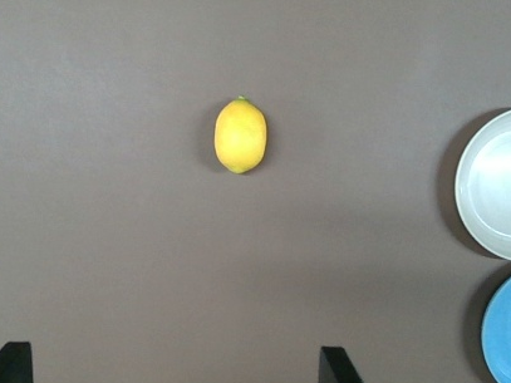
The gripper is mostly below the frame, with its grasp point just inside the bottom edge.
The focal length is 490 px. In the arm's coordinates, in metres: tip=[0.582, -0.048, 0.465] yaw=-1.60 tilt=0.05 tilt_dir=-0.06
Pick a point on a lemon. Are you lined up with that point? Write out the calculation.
Lemon: pixel (241, 129)
Spot straight below the gripper: (199, 219)
Gap right in the image ~ 0.052 m
Gap up in the image ~ 0.110 m
Image right, in the arm's axes = (cos(yaw), sin(yaw)) = (cos(-1.60), sin(-1.60)) = (-0.029, -1.000)
Image up, in the arm's axes = (-sin(yaw), cos(yaw)) = (1.000, -0.029)
Move = gap right * image right + gap up * image up = 0.052 * (-0.029, -1.000) + 0.110 * (1.000, -0.029) = (0.108, -0.055) m
Target = tip + move = (0.582, -0.048) + (0.108, -0.055) = (0.690, -0.103) m
Length of the move = sqrt(0.108**2 + (-0.055)**2) = 0.121 m
Lined up (within 0.02 m)? 0.121 >= 0.02, so no
